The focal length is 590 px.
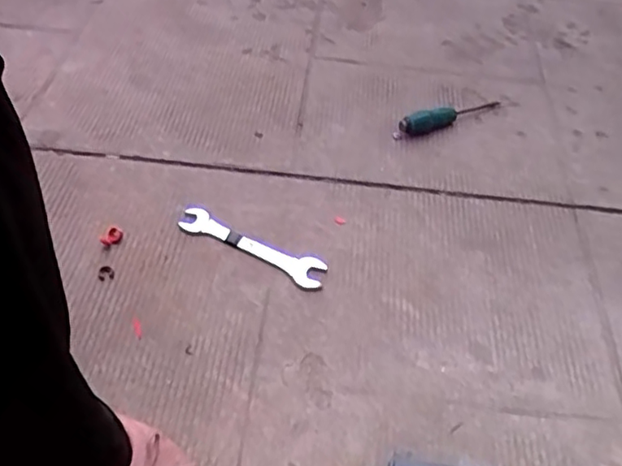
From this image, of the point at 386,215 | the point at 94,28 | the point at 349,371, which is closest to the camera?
the point at 349,371

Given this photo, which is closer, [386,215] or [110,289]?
[110,289]

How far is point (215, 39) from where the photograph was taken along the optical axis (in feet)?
3.37

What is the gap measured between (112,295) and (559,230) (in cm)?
56.9

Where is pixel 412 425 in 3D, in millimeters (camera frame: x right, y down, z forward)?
(104, 197, 602)

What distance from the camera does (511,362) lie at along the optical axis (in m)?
0.65

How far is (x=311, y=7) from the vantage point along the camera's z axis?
3.631 ft

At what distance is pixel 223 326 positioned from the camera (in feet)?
2.15

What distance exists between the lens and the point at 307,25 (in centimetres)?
104.2

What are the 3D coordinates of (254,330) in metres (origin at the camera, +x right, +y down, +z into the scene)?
(-0.063, 0.109, 0.658)

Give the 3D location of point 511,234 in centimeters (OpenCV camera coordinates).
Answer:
(26.3, 0.2, 77.2)

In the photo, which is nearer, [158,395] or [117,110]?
[158,395]

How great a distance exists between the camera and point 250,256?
0.71 metres

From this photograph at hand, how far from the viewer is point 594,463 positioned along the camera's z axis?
1.955 ft

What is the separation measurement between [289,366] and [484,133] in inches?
18.25

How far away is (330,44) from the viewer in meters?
1.02

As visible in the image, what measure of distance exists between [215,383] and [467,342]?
0.28 metres

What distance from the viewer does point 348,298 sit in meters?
0.69

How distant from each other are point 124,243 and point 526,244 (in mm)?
507

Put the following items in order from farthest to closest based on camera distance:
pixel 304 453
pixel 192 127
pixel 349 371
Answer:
pixel 192 127 > pixel 349 371 > pixel 304 453

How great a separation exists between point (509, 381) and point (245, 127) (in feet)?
1.66

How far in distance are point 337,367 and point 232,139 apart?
1.278 ft
